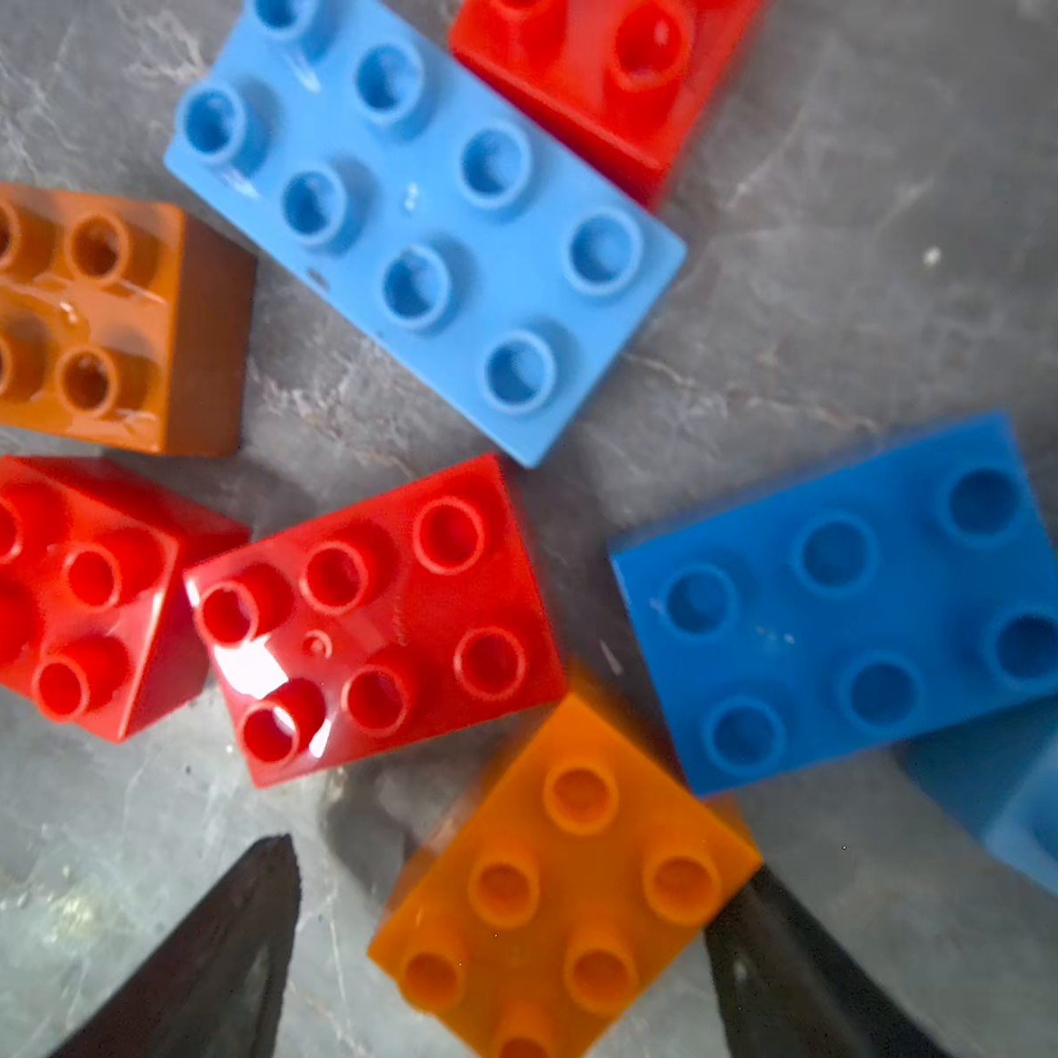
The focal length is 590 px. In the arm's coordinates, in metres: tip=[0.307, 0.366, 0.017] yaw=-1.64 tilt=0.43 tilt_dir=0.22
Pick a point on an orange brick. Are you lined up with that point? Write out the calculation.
Orange brick: at (115, 361)
Where the gripper would land: (499, 866)
Gap right in the image ≈ -0.049 m
Gap up in the image ≈ 0.071 m
Image right, in the arm's axes = (cos(yaw), sin(yaw)) = (cos(-1.64), sin(-1.64)) = (-0.069, -0.998)
Image up, in the arm's axes = (-sin(yaw), cos(yaw)) = (0.998, -0.069)
Move = gap right * image right + gap up * image up = -0.049 * (-0.069, -0.998) + 0.071 * (0.998, -0.069) = (0.074, 0.044) m
Goal = tip + move = (0.307, 0.366) + (0.074, 0.044) = (0.381, 0.410) m
Distance to move = sqrt(0.074^2 + 0.044^2) = 0.086 m
Lined up (within 0.02 m)? 0.086 >= 0.02, so no
